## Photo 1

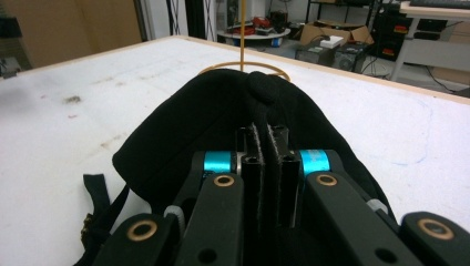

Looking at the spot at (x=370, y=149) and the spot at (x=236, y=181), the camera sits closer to the spot at (x=236, y=181).
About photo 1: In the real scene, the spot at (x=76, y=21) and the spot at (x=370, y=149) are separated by 191.9 centimeters, point to point.
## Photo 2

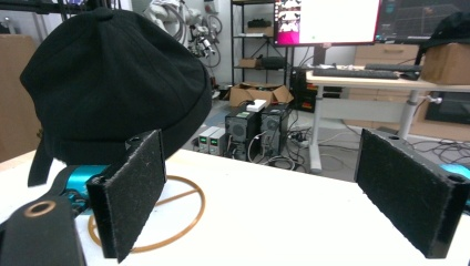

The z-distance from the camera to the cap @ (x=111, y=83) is 20.0 centimeters.
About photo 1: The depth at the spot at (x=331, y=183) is 7.0 centimeters.
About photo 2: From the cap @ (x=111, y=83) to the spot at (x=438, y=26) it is 151.2 centimeters.
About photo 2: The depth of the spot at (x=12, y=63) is 146.6 centimeters.
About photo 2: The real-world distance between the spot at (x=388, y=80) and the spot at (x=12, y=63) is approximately 217.6 centimeters.
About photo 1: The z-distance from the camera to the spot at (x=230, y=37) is 265.7 centimeters.
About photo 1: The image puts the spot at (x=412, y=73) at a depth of 214.4 centimeters.
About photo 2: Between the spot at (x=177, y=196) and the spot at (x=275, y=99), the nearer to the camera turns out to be the spot at (x=177, y=196).
